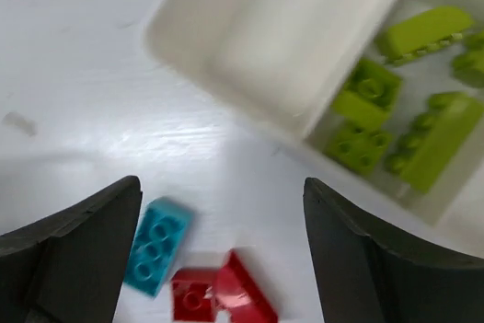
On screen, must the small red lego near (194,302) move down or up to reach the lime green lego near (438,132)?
up

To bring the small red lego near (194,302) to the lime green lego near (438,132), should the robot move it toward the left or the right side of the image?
right

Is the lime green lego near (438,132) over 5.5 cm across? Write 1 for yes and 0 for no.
0

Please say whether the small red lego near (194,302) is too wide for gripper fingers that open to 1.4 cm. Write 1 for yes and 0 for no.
1

